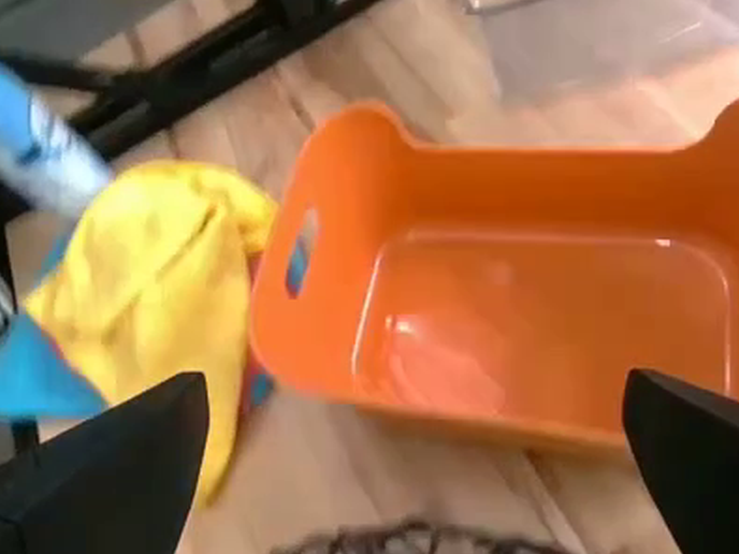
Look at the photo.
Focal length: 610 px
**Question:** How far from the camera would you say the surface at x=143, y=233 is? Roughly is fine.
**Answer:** Estimated at 44 centimeters.

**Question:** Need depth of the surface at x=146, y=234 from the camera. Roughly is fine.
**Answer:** Maybe 44 centimeters.

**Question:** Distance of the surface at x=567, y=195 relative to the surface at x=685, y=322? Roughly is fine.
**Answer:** I get 11 centimeters.

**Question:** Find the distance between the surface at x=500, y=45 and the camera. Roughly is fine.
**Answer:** 46 centimeters.

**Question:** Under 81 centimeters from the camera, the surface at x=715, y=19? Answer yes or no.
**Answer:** yes

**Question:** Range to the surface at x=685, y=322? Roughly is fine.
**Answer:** Depth: 38 centimeters.

